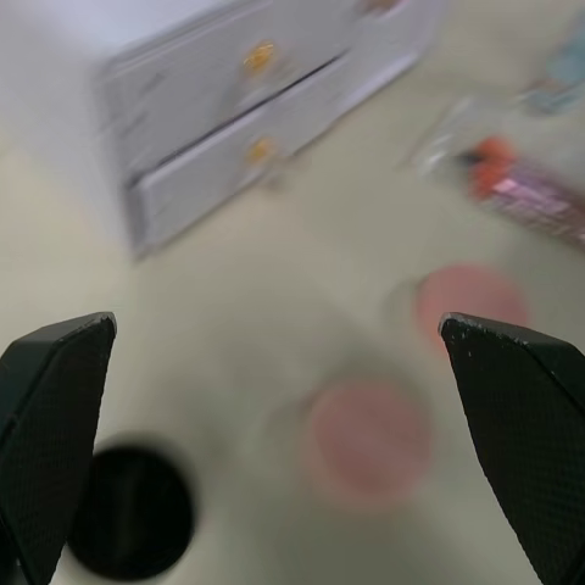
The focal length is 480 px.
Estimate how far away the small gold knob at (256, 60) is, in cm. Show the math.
Physical size ≈ 1.7 cm
Endpoints: (247, 70), (273, 44)
Apparent size = √((273 − 247)² + (70 − 44)²) = 37 px
Distance = focal length × physical size / apparent size = 480 × 1.7 / 37 = 22.1 cm
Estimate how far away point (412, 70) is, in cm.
38.1
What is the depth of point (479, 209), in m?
0.301
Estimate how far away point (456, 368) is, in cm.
9.5
